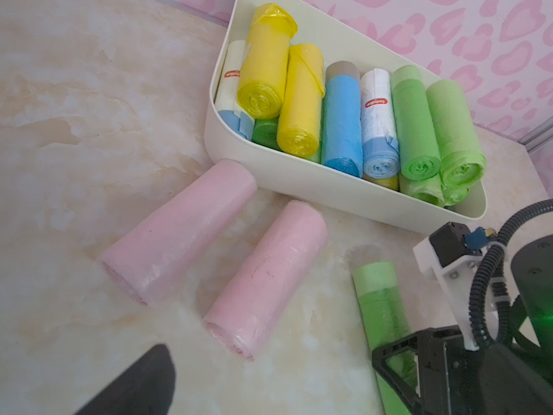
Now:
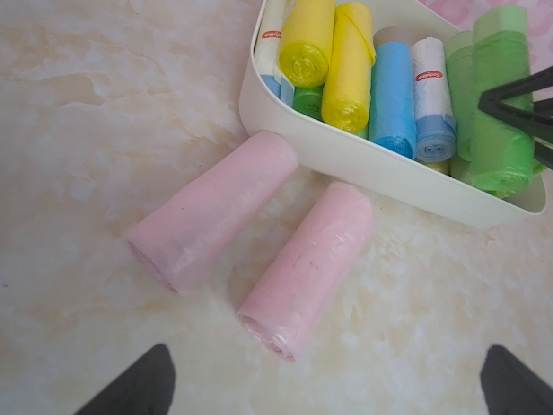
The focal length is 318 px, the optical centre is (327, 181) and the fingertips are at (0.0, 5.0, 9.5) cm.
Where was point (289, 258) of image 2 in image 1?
[248, 269]
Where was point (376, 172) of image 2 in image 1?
[328, 190]
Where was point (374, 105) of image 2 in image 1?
[324, 131]
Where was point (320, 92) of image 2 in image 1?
[276, 122]
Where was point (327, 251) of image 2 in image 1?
[282, 261]
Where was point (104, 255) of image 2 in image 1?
[81, 276]
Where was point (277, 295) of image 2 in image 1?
[237, 301]
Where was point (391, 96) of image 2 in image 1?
[339, 123]
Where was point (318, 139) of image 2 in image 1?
[274, 165]
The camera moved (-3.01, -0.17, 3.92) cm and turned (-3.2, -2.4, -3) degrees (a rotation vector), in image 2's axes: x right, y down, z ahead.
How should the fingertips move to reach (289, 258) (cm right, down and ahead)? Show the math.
In image 1: (248, 269)
Lens distortion: small
Without the rotation = (248, 269) rotated by (3.2, 2.4, 3) degrees = (259, 246)
Shift in x = 259 − 289 = -30 px
Pixels from centre = 259 − 327 = -68 px
Depth = (focal length × move right − pixels from centre × move ahead) ÷ shift = (318 × (-3.01) − (-68) × 3.92) ÷ (-30) = (-957.18 − (-266.56)) ÷ (-30) = -690.62 ÷ (-30) = 23.0 cm
Right of the camera ≈ -2.8 cm
Down from the camera ≈ 5.2 cm
Offset = (right, down, depth) − fingertips = (-2.8, 5.2, 23.0) − (0.0, 5.0, 9.5) = (-2.8, 0.2, 13.5) cm
Between the fingers? no
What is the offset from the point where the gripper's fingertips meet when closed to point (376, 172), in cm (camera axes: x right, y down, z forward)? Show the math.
In image 1: (328, 190)
Lens distortion: small
Without the rotation = (328, 190) rotated by (3.2, 2.4, 3) degrees = (341, 173)
Shift in x = 341 − 376 = -35 px
Pixels from centre = 341 − 327 = 14 px
Depth = (focal length × move right − pixels from centre × move ahead) ÷ shift = (318 × (-3.01) − 14 × 3.92) ÷ (-35) = (-957.18 − 54.88) ÷ (-35) = -1012.06 ÷ (-35) = 28.9 cm
Right of the camera = (x − centre x) × depth ÷ focal length = (376 − 327) × 28.9 ÷ 318 = 4.5 cm
Down from the camera = (y − centre y) × depth ÷ focal length = (172 − 181) × 28.9 ÷ 318 = -0.8 cm
Offset = (right, down, depth) − fingertips = (4.5, -0.8, 28.9) − (0.0, 5.0, 9.5) = (4.5, -5.8, 19.4) cm
Between the fingers? no
